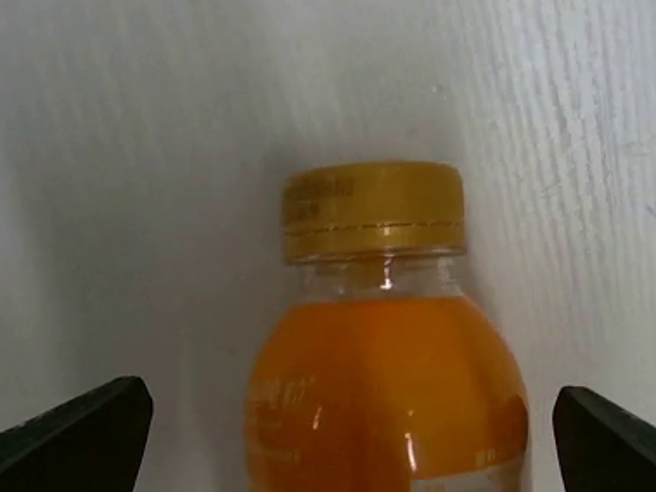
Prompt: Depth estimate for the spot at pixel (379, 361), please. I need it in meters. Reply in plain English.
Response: The spot at pixel (379, 361) sits 0.123 m from the camera.

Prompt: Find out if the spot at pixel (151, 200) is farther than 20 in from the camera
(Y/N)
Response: N.

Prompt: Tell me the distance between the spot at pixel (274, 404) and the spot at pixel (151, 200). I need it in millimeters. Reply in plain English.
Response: A string stretched from the spot at pixel (274, 404) to the spot at pixel (151, 200) would measure 72 mm.

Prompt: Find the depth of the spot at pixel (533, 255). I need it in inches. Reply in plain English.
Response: Looking through the camera, the spot at pixel (533, 255) is about 6.8 in away.

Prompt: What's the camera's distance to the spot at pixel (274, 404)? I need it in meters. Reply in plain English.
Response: The spot at pixel (274, 404) sits 0.127 m from the camera.

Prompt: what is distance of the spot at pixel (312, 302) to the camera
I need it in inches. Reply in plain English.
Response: In this image, the depth of the spot at pixel (312, 302) is roughly 5.4 in.

